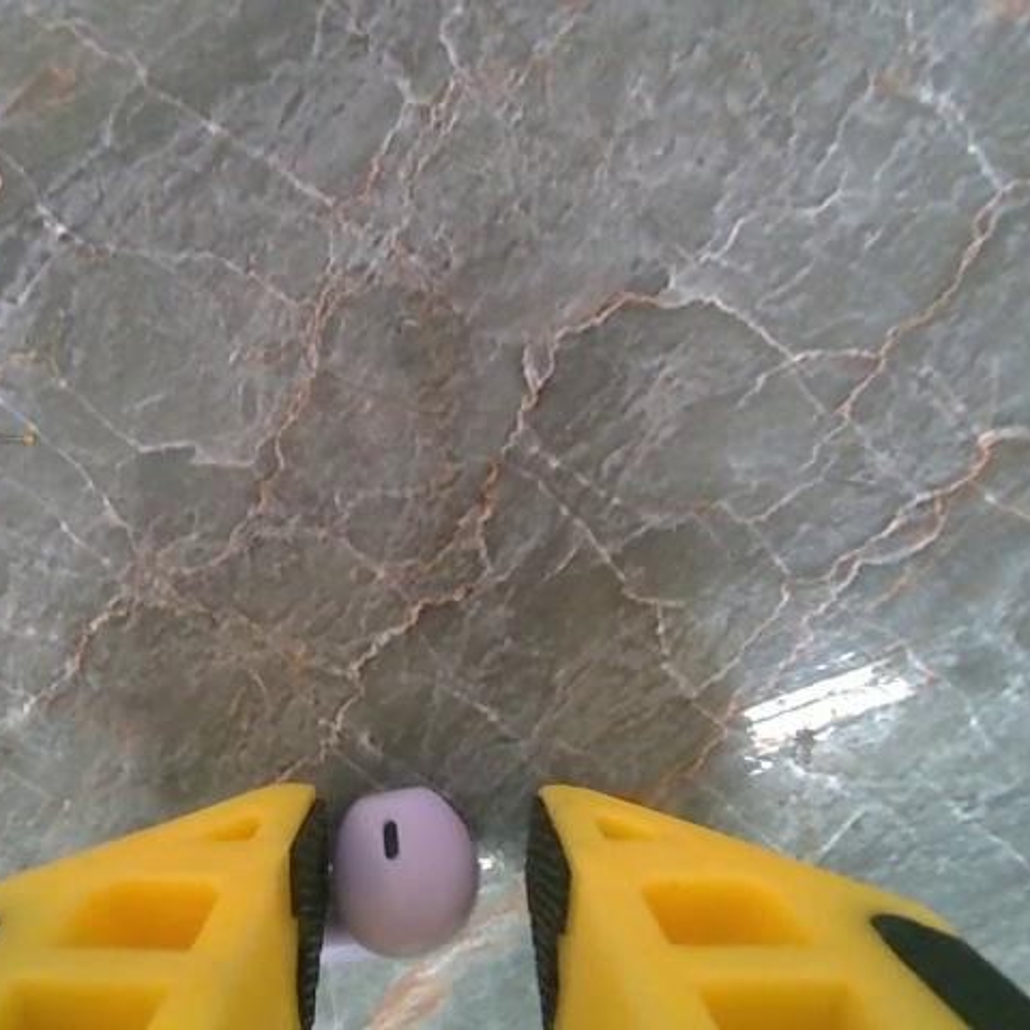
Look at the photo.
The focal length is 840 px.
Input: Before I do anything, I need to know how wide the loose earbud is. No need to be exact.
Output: 15 mm
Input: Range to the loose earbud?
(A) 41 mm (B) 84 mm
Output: B
